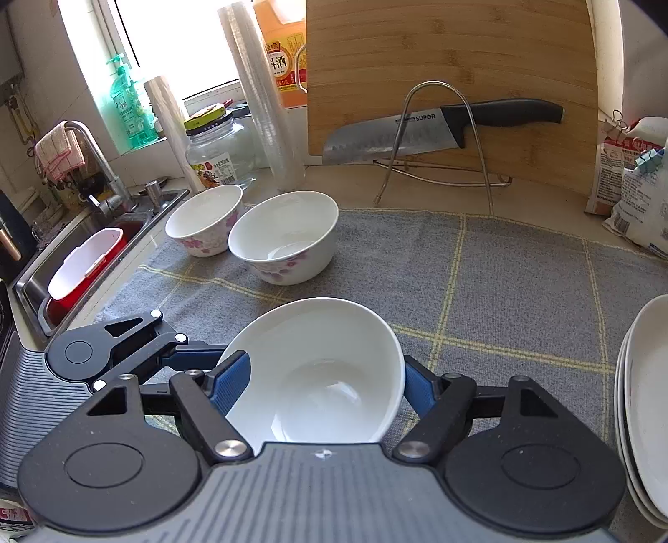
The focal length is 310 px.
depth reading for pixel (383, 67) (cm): 28.5
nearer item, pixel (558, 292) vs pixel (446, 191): pixel (558, 292)
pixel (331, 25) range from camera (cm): 28.7
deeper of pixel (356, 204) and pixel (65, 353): pixel (356, 204)
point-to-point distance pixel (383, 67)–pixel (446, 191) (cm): 17.1
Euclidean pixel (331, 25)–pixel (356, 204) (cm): 24.3
